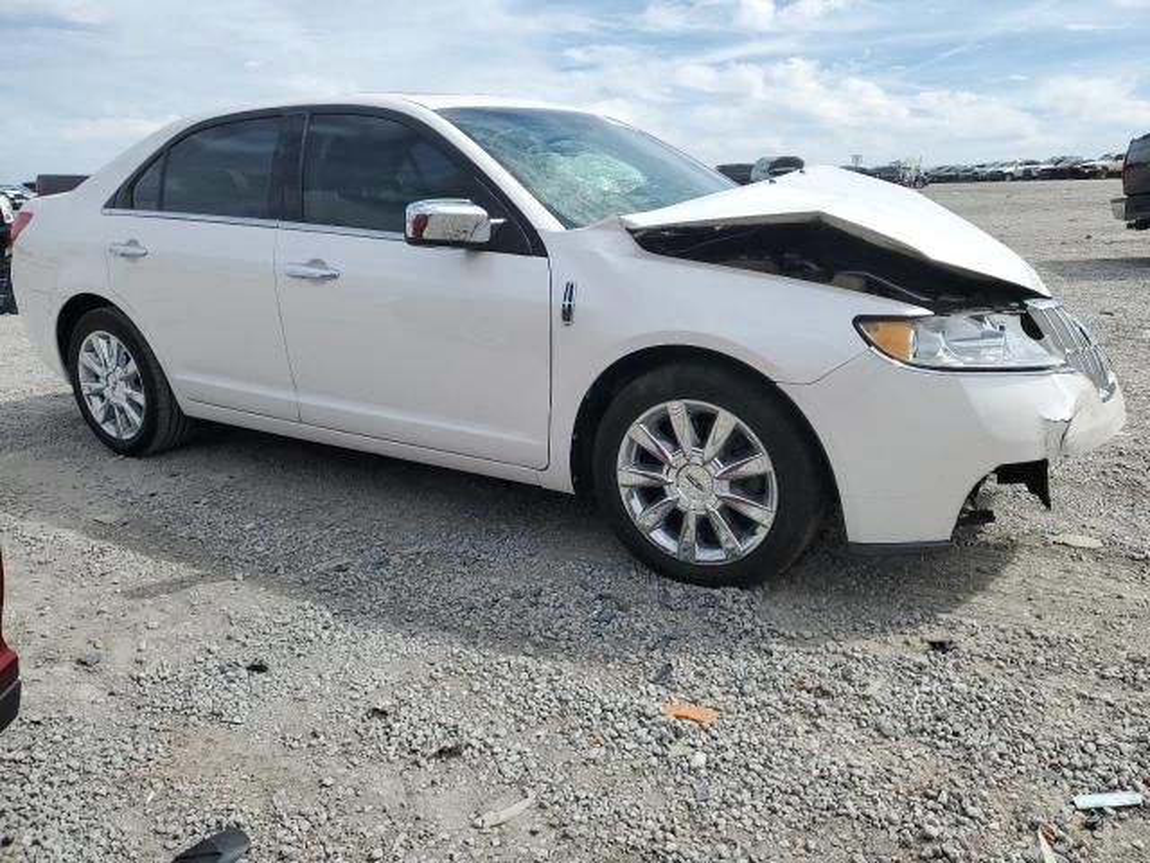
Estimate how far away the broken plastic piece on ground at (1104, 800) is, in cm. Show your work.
Edges: (1073, 803), (1144, 797)
Physical span ≈ 16.8 cm
Span in pixels = √((1144 − 1073)² + (803 − 797)²) = 71 px
Focal length ≈ 1040 px
Depth = focal length × physical span ÷ span in pixels = 1040 × 16.8 ÷ 71 = 246.1 cm
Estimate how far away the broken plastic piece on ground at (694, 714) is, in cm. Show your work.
Edges: (663, 706), (719, 719)
Physical span ≈ 15.8 cm
Span in pixels = √((719 − 663)² + (719 − 706)²) = 57 px
Depth = focal length × physical span ÷ span in pixels = 1040 × 15.8 ÷ 57 = 288.3 cm
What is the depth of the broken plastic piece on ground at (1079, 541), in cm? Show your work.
Edges: (1050, 539), (1103, 544)
Physical span ≈ 20.0 cm
Span in pixels = √((1103 − 1050)² + (544 − 539)²) = 53 px
Depth = focal length × physical span ÷ span in pixels = 1040 × 20.0 ÷ 53 = 392.5 cm
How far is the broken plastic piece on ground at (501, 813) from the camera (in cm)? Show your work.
Edges: (474, 824), (535, 800)
Physical span ≈ 15.8 cm
Span in pixels = √((535 − 474)² + (824 − 800)²) = 66 px
Depth = focal length × physical span ÷ span in pixels = 1040 × 15.8 ÷ 66 = 249.0 cm
